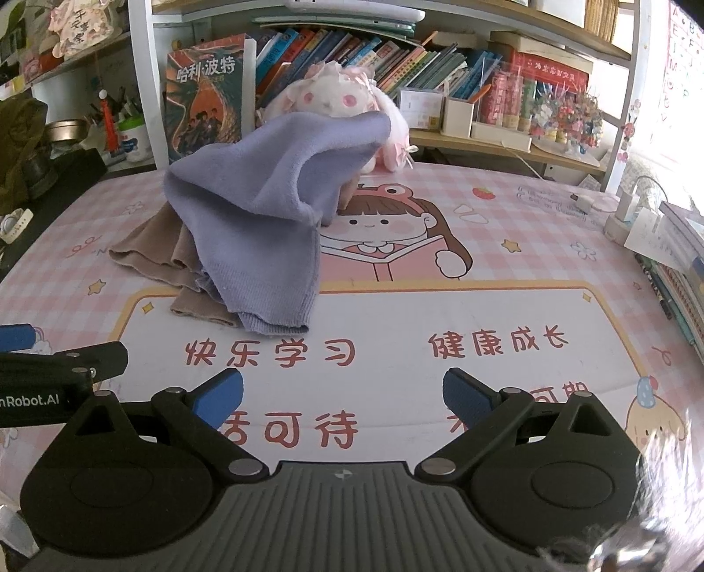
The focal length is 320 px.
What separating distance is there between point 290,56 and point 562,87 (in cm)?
54.8

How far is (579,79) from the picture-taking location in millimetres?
446

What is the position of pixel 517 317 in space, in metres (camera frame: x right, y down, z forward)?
(0.163, 0.023, 0.271)

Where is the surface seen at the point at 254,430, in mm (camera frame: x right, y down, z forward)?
(-57, 91, 199)

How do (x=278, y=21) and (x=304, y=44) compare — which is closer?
(x=278, y=21)

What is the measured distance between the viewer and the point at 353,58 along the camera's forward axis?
47.9 cm

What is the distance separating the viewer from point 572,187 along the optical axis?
1.661 feet

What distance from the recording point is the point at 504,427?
0.066 meters

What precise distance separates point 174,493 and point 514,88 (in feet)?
2.372

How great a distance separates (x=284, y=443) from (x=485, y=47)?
0.810 meters

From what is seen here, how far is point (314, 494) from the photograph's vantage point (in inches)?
1.91

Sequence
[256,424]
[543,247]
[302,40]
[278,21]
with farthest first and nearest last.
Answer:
1. [302,40]
2. [278,21]
3. [543,247]
4. [256,424]

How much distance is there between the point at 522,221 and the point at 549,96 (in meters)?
0.346

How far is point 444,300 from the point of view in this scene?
28.7cm

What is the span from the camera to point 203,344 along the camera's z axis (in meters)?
0.250

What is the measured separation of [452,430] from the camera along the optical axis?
0.649 feet

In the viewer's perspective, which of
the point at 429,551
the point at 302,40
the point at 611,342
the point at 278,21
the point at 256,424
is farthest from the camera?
the point at 302,40

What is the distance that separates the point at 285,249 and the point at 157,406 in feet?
0.861

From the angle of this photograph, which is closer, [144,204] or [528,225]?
[528,225]

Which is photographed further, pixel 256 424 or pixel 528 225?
pixel 528 225

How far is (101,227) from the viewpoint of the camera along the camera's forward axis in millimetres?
397

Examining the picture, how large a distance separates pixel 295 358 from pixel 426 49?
0.603 metres

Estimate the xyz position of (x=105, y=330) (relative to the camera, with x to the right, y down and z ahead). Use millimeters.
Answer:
(-225, 36, 255)
